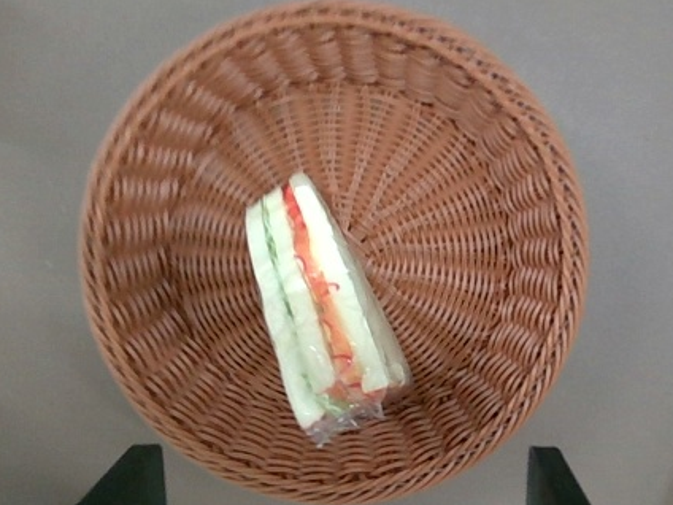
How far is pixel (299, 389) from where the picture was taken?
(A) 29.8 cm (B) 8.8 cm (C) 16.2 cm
A

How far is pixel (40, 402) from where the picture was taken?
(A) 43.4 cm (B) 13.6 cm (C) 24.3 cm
A

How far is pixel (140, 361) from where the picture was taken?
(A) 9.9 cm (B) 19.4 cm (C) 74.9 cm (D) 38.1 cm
D

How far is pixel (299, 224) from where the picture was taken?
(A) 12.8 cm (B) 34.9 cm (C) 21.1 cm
B

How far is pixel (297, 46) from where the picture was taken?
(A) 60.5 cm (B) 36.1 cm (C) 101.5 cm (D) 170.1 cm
B

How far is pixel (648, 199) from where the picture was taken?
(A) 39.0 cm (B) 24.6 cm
A

